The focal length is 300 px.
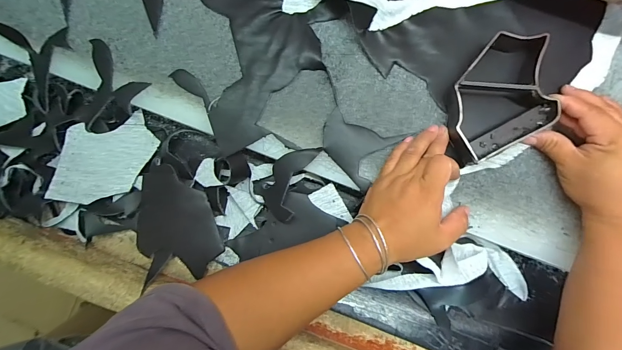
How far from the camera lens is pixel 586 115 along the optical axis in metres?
0.301

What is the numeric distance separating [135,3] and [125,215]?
0.847ft

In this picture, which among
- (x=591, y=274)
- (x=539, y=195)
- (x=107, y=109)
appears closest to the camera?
(x=591, y=274)

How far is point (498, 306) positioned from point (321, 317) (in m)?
0.221

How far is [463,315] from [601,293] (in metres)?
0.134

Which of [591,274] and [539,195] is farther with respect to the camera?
[539,195]

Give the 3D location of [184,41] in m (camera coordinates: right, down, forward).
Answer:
(-0.153, -0.162, 0.368)

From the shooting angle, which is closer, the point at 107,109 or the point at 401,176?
the point at 401,176

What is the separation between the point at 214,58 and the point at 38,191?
24.7 cm

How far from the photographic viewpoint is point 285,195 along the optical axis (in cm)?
37.2

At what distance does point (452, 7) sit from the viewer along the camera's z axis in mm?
358

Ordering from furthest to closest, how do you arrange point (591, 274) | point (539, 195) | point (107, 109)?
point (107, 109), point (539, 195), point (591, 274)

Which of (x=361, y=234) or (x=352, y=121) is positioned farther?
(x=352, y=121)

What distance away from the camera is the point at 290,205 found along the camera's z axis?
370 mm

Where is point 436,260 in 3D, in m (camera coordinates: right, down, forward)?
(0.142, 0.097, 0.344)

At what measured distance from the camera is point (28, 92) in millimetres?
389

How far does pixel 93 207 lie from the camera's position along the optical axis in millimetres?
365

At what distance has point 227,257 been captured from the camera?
0.369 m

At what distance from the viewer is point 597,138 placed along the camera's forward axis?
0.295m

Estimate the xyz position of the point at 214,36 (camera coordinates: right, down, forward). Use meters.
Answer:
(-0.116, -0.167, 0.367)

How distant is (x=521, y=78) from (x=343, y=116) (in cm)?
20.8

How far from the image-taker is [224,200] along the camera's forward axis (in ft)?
1.249

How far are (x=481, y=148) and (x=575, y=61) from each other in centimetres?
16.2
